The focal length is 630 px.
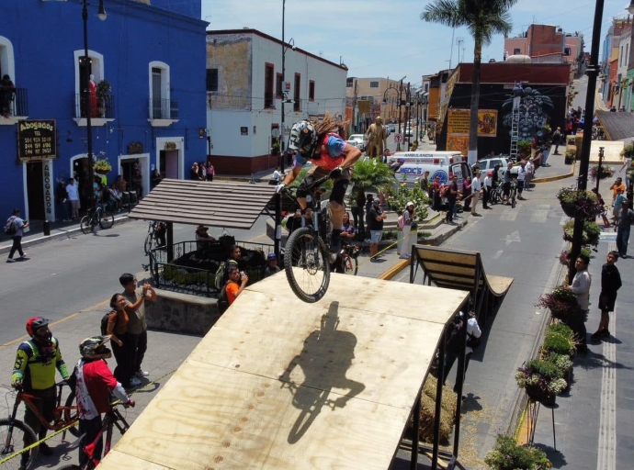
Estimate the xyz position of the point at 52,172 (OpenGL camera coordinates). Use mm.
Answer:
(-10010, 2385, -23984)

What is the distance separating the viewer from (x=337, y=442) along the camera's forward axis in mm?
5340

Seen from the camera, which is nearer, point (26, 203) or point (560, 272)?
point (560, 272)

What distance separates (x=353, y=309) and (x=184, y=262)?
781 centimetres

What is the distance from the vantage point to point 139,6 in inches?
1088

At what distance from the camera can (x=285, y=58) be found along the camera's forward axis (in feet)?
146

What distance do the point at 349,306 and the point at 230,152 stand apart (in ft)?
115

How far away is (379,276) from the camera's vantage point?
54.1ft

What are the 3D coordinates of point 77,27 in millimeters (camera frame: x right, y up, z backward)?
(-9206, 8004, -24344)

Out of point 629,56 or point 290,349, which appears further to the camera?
point 629,56

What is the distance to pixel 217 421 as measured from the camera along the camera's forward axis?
19.1 ft

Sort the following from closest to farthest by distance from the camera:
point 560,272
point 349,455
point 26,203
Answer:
point 349,455
point 560,272
point 26,203

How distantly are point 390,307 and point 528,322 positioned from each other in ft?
24.1

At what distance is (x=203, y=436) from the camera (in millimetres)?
5633

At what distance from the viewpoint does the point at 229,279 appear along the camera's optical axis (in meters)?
11.1

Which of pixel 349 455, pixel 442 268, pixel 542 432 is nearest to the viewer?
pixel 349 455

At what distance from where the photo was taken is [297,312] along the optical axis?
7406 mm

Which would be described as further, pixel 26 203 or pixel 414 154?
pixel 414 154

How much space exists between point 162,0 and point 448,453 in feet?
89.0

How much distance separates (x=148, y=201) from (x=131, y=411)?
6.65 metres

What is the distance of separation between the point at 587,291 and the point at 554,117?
3401cm

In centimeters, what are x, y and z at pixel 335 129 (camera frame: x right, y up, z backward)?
(22, 122, -732)

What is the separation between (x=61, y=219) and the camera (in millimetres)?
24531
